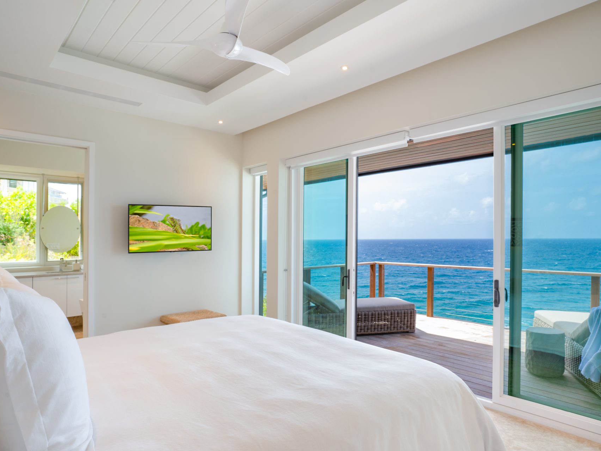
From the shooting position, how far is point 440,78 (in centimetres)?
286

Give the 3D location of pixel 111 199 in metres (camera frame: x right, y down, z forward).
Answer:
(-1.96, -0.27, 3.78)

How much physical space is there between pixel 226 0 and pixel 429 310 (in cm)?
548

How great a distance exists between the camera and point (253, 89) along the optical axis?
10.7 feet

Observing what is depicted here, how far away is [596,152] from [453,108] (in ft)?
3.07

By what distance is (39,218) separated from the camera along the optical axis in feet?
17.4

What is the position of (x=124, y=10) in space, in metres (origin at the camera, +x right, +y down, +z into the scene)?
(-1.18, -1.44, 2.43)

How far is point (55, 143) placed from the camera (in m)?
3.49

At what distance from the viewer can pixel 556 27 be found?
2.32 m

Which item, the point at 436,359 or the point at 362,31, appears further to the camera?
the point at 436,359

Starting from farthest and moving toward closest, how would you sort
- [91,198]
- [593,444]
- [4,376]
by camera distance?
[91,198] → [593,444] → [4,376]

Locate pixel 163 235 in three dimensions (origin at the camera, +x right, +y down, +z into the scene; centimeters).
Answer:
(-152, 12, 403)

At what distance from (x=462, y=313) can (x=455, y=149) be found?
464 cm

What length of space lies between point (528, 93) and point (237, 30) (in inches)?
74.6

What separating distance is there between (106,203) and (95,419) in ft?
9.89

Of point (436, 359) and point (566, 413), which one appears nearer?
point (566, 413)

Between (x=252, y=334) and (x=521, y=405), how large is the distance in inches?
76.8

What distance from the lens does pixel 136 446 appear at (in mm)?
1033

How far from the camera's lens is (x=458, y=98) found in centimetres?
274

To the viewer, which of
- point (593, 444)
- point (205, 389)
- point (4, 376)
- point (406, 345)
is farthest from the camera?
point (406, 345)

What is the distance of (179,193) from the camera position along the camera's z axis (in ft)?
14.0

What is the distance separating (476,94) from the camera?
8.69 feet
